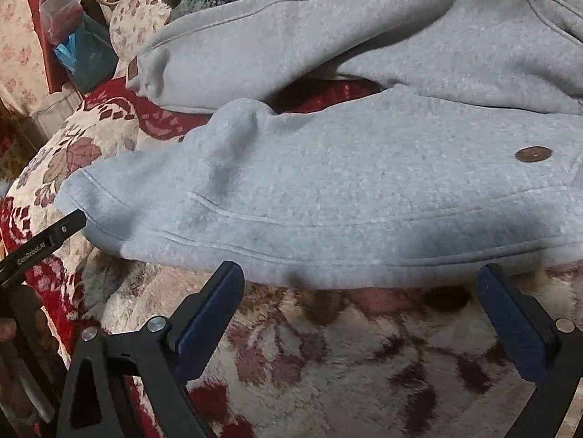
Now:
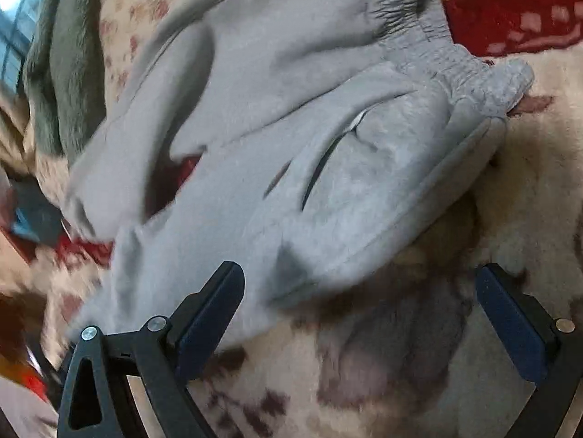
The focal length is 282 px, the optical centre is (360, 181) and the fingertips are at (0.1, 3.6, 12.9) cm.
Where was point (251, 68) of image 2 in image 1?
[482, 51]
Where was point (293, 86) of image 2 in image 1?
[514, 89]
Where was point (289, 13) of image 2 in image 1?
[537, 36]
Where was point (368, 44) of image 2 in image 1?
[572, 96]
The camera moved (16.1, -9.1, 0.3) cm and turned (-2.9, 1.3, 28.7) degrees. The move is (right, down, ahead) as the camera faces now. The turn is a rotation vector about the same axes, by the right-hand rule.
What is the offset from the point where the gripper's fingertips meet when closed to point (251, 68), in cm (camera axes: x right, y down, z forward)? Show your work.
Same point in image 1: (482, 51)
Lens distortion: too large to triangulate
Estimated depth ≈ 26.9 cm
Right of the camera ≈ -11.8 cm
Down from the camera ≈ -12.2 cm
From the fingertips = (right, down, depth) - fingertips = (-11.8, -12.2, 26.9) - (0.1, 3.6, 12.9) = (-11.9, -15.8, 14.0) cm
Between the fingers? no
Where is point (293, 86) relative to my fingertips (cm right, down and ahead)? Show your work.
Same point in image 1: (514, 89)
Lens distortion: too large to triangulate
Estimated depth ≈ 26.3 cm
Right of the camera ≈ -6.7 cm
Down from the camera ≈ -9.5 cm
From the fingertips = (right, down, depth) - fingertips = (-6.7, -9.5, 26.3) - (0.1, 3.6, 12.9) = (-6.8, -13.1, 13.4) cm
Between the fingers? no
